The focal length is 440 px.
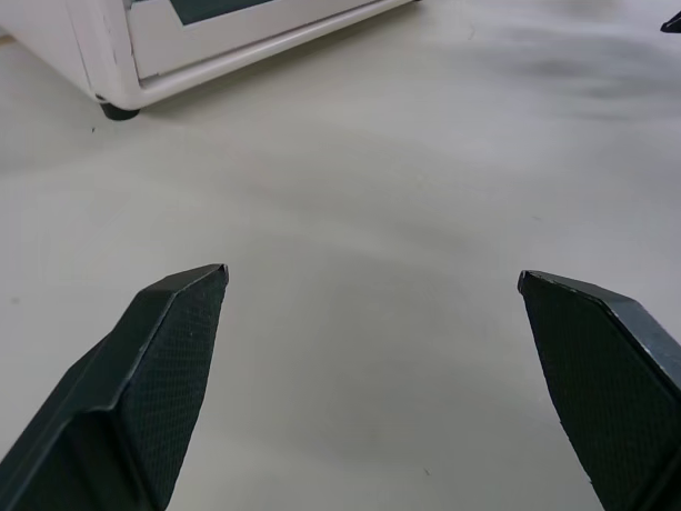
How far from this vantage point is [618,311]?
0.072 metres

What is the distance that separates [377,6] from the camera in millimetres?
325

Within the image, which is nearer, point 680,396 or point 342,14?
point 680,396

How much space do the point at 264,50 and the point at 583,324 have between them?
242 mm

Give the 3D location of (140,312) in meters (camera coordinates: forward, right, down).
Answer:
(0.070, -0.032, 0.009)

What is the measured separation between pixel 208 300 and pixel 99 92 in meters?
0.179

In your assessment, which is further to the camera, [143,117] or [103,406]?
[143,117]

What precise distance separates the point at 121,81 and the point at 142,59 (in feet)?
0.051

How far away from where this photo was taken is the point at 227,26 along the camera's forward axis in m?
0.233

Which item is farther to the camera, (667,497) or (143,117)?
(143,117)

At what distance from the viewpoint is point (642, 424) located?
6.2 cm

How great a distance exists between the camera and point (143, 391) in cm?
6.2

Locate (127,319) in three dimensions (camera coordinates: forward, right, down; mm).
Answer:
(69, -34, 10)

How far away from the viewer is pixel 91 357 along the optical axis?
0.207 ft

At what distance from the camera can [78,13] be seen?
186 millimetres

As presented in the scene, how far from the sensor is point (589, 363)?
0.243 ft

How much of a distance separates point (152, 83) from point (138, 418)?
20.2 centimetres

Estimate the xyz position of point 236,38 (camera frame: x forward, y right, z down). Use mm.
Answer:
(241, -58, -120)

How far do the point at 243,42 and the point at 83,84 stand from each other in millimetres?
87

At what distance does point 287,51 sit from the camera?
1.013 feet
